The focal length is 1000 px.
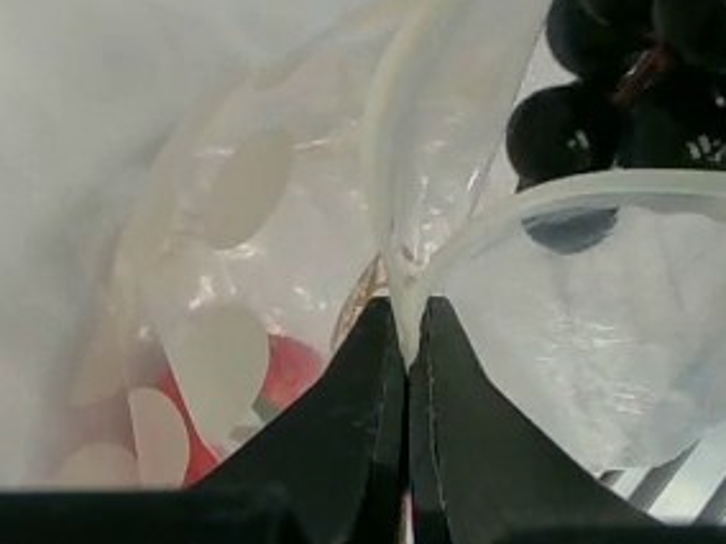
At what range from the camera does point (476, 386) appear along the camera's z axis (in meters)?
0.109

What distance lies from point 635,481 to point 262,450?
1.110 ft

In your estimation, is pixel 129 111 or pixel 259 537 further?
pixel 129 111

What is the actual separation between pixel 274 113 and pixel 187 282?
0.228 feet

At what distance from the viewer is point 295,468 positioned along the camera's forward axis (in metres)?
0.086

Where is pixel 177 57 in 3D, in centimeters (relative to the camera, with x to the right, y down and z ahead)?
(-6.4, -7.4, 34.2)

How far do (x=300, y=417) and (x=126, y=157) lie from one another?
243mm

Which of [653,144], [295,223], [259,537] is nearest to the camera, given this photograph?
[259,537]

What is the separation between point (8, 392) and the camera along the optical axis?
0.971ft

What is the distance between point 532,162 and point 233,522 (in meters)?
0.135

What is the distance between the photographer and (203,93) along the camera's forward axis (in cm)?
34.4

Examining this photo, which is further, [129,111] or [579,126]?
[129,111]

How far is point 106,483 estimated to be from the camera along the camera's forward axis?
0.995 feet

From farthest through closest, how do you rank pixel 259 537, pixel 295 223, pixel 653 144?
1. pixel 295 223
2. pixel 653 144
3. pixel 259 537

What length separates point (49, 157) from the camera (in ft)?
1.031

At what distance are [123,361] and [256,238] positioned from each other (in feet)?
0.182

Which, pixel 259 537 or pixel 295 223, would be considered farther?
pixel 295 223

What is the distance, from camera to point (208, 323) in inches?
11.97

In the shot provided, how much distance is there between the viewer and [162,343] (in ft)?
0.994

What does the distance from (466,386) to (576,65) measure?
0.070 m

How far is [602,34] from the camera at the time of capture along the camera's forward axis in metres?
0.151

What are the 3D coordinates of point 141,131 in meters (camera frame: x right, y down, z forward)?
(-0.073, -0.047, 0.331)

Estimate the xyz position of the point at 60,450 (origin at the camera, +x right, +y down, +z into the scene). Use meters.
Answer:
(-0.088, 0.052, 0.299)
